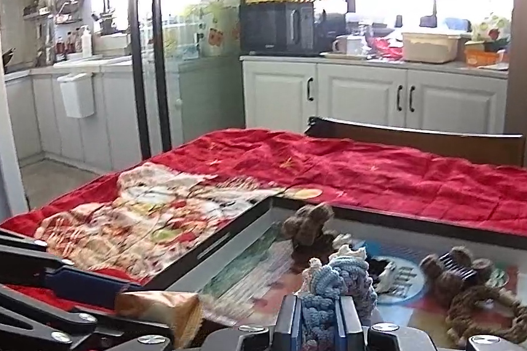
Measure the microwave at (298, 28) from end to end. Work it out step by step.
Physical size ≈ 54.5 cm
Opposite edges: (240, 29), (346, 28)
Size in the image = √((346 - 240)² + (29 - 28)²) = 106 px
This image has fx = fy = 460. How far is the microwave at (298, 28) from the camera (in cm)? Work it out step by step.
Depth = focal length × physical size / size in the image = 460 × 54.5 / 106 = 236.5 cm
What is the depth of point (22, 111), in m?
3.161
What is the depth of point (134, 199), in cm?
59.5
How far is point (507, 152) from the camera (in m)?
0.801
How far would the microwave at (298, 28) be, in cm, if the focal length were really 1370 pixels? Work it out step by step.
Depth = focal length × physical size / size in the image = 1370 × 54.5 / 106 = 704.4 cm
